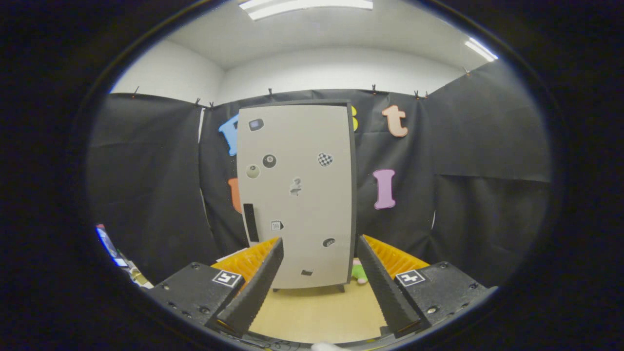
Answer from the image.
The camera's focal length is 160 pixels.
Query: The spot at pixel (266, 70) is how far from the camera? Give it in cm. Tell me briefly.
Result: About 116.0 cm from the camera.
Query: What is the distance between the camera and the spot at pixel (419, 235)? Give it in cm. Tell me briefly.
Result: The camera is 100.5 cm from the spot at pixel (419, 235).
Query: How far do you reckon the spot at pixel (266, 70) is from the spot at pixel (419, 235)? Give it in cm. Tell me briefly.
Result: About 221.0 cm, straight-line.
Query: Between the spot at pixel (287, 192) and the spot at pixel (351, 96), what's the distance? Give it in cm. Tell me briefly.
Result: Approximately 99.7 cm.
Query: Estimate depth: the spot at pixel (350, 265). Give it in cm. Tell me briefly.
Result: It's roughly 50.2 cm from the lens.
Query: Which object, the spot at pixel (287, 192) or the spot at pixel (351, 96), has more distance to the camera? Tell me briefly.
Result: The spot at pixel (351, 96), by depth.
